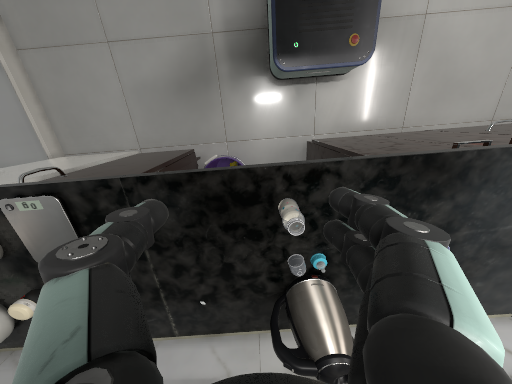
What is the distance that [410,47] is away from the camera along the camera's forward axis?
1.066 m

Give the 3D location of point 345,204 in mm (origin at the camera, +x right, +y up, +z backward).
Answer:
(65, -9, -132)

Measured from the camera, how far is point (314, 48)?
84.6 centimetres

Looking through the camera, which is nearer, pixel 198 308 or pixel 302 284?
pixel 302 284

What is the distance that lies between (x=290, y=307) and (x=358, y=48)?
1127 mm

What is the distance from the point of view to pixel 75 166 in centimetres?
79.0

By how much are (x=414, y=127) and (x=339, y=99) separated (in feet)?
1.873

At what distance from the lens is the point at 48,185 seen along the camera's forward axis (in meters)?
0.443

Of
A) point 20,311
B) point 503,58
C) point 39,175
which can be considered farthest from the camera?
point 503,58

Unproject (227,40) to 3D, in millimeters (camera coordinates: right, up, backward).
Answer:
(-164, 873, -1040)

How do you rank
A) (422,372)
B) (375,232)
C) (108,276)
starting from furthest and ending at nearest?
(375,232)
(108,276)
(422,372)

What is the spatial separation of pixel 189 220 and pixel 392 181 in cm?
53.4

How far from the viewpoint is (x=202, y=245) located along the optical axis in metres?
0.515

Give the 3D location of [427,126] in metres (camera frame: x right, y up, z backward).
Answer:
(1.170, 0.447, -1.230)

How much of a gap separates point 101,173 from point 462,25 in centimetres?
199.3

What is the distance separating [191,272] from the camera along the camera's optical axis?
551 millimetres

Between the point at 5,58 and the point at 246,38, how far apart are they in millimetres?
1327

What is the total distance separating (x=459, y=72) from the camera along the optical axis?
3.665 ft

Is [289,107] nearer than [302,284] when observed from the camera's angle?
No

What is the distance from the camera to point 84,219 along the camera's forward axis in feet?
1.570

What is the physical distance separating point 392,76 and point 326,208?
119.3 cm

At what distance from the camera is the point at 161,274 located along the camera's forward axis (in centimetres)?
55.2

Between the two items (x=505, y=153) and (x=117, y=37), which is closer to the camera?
(x=505, y=153)
